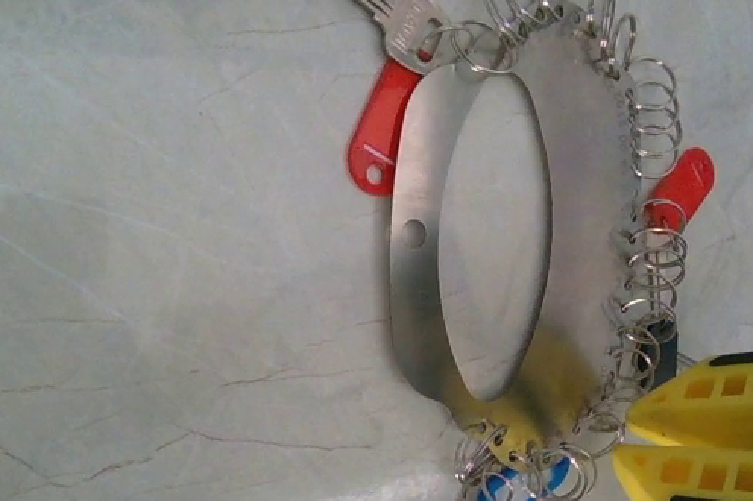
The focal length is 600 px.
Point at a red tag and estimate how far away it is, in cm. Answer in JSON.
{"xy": [374, 146], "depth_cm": 18.5}
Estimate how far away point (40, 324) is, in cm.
14.7
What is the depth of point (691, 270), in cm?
27.5
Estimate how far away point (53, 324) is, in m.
0.149
